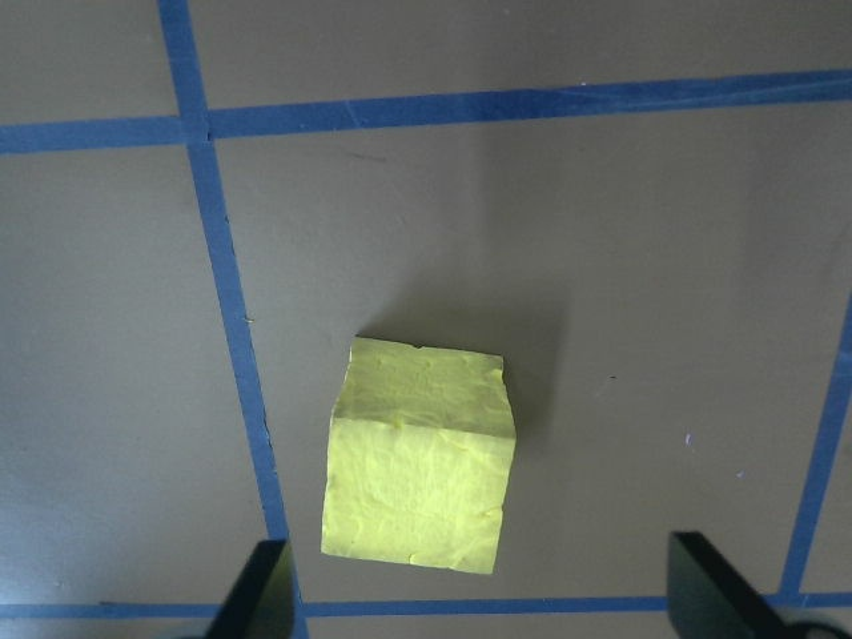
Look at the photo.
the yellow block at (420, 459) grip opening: 2.4 inches.
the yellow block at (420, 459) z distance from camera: 7.9 inches.
